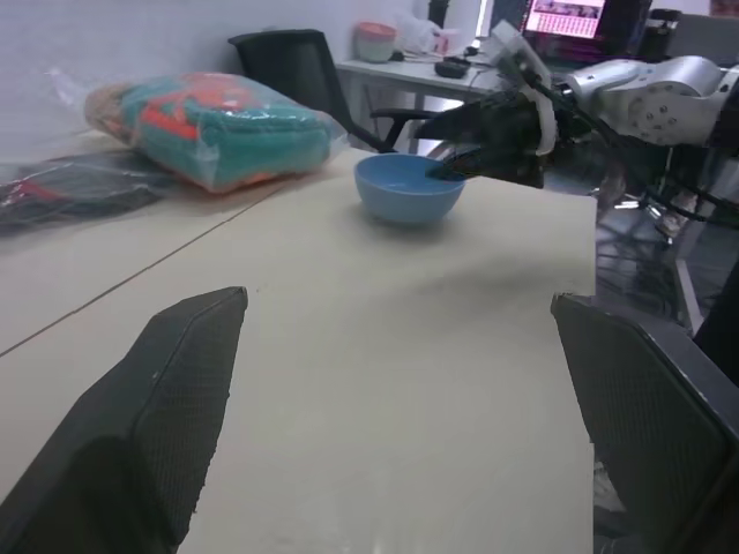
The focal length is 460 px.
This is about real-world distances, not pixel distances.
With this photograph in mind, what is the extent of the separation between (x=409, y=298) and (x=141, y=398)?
12.71 inches

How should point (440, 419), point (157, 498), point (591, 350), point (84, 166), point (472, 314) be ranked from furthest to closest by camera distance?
point (84, 166) → point (472, 314) → point (440, 419) → point (591, 350) → point (157, 498)

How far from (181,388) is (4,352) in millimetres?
304

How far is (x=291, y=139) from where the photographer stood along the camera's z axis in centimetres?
52.7

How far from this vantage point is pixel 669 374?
65mm

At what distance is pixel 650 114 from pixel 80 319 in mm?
459

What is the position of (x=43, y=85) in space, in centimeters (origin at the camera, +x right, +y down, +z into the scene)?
(-42.4, -25.2, 58.4)

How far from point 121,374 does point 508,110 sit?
373 mm

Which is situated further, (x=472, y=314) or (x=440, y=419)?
(x=472, y=314)

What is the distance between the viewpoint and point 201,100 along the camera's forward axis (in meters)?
0.476

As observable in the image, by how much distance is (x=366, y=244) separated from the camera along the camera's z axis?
0.450 metres

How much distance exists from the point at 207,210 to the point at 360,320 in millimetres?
245

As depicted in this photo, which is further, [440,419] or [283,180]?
[283,180]

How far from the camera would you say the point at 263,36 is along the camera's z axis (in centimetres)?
91.1

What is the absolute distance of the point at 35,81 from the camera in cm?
57.4

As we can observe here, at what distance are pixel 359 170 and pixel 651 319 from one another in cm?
45.8

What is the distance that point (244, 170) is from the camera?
19.39 inches

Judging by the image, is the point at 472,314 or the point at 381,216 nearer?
the point at 472,314

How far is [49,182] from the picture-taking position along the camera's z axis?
17.12 inches

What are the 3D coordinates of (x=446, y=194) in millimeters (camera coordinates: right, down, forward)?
(76, -83, 447)

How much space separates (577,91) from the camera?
36.9cm

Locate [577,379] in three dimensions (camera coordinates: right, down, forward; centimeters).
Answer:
(4.2, 2.0, 9.1)

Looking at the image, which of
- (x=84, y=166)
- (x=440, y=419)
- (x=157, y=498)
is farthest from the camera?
(x=84, y=166)
